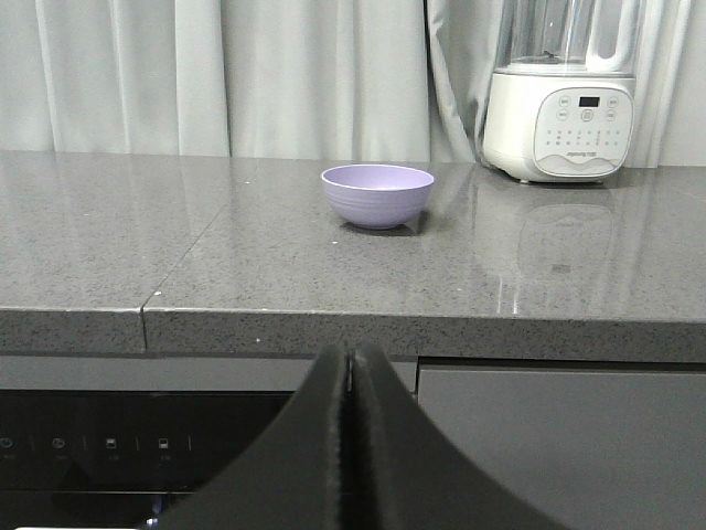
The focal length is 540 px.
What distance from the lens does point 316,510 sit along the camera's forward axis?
2.40 inches

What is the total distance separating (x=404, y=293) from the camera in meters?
0.48

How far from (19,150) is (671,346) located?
1103mm

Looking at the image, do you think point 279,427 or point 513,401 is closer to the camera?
point 279,427

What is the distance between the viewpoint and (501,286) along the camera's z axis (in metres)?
0.50

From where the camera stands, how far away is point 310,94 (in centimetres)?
101.0

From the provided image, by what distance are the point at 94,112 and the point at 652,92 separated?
1.03 metres

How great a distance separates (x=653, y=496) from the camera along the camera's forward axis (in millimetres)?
530

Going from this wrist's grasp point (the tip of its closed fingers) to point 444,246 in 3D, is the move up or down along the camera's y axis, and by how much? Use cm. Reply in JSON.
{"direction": "up", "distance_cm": 3.0}

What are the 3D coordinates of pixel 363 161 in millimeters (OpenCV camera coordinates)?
(24, -165, 1054)

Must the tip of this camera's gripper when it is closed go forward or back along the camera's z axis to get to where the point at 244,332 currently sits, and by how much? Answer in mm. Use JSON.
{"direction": "forward", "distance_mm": 330}

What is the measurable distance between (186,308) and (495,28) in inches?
31.30

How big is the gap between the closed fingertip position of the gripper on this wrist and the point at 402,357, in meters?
0.36

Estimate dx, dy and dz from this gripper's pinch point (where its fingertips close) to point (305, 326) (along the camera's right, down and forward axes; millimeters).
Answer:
(-38, 35, 327)

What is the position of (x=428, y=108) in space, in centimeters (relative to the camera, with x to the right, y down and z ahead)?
(14.5, -26.0, 102.8)

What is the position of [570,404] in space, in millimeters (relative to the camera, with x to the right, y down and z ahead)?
(196, 140, 490)

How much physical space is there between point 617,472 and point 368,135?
71.8 centimetres

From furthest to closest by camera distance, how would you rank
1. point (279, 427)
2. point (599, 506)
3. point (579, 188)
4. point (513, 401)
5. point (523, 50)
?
point (523, 50) → point (579, 188) → point (599, 506) → point (513, 401) → point (279, 427)

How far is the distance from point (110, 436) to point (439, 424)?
302 millimetres

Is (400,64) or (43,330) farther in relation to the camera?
(400,64)

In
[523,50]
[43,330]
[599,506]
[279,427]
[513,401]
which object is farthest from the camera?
[523,50]

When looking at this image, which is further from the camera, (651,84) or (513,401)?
(651,84)

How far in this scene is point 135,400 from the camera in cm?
49.1

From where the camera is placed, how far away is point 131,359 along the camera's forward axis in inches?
18.54

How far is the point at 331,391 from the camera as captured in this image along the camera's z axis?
9.4 centimetres

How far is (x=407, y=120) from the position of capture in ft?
3.37

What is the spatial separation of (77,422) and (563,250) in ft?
1.68
